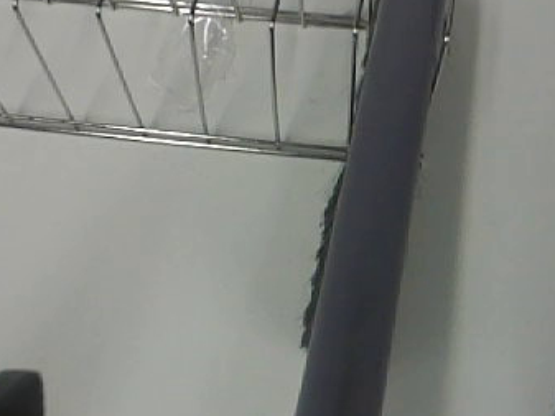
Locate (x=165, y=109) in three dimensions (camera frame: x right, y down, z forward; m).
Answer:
(-0.062, -0.055, 0.456)

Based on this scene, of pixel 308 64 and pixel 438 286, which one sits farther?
pixel 308 64

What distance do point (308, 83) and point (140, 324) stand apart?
0.161 meters

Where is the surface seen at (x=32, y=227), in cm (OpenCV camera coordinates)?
(-12.8, 1.0, 43.3)

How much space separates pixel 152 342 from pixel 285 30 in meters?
0.192

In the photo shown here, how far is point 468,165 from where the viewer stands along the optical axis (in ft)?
1.423

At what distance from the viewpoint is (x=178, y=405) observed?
39.6cm

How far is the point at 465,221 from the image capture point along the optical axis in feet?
1.386

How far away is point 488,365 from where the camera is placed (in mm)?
395

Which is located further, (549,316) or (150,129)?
(150,129)

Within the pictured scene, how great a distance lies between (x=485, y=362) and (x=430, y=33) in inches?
6.26

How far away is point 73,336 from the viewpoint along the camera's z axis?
1.347 feet

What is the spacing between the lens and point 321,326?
29.8cm

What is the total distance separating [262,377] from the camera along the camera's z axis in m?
0.399

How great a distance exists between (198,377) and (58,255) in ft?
0.320

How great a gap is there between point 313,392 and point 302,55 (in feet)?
0.773

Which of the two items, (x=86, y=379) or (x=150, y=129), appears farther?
(x=150, y=129)

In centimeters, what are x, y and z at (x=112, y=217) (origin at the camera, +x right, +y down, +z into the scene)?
(-8.6, 0.5, 43.3)

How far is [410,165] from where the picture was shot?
328 millimetres

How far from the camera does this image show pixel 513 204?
16.71 inches

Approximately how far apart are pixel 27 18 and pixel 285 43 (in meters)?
0.150
